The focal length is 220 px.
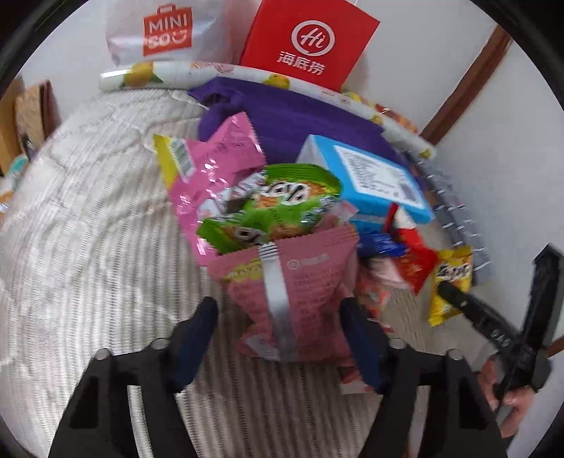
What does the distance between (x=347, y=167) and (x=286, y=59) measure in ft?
1.08

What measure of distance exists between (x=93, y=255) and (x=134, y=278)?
0.139 ft

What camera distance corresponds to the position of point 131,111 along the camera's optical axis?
0.22 metres

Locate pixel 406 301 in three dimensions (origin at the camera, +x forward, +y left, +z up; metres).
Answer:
(0.203, -0.141, -0.062)

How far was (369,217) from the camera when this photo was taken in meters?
0.19

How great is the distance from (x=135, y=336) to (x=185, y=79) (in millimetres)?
376

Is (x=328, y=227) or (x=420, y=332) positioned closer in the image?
(x=328, y=227)

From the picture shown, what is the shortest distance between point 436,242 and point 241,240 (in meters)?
0.34

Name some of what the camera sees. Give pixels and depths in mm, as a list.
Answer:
- blue box (370, 176): 186 mm
- larger pink bag (218, 165): 133 mm
- pink packet (303, 282): 99 mm
- green packet (282, 208): 118 mm

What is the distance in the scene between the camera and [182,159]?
13.3 cm

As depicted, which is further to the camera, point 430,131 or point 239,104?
point 430,131

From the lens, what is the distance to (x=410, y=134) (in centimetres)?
45.8

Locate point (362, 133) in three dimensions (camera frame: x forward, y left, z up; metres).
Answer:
(0.381, -0.173, 0.230)

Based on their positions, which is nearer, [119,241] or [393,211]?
[119,241]

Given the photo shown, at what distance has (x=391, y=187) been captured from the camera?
193 millimetres

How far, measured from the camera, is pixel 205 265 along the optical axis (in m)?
0.14

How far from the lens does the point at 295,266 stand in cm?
10.2

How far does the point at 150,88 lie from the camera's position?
25.6cm
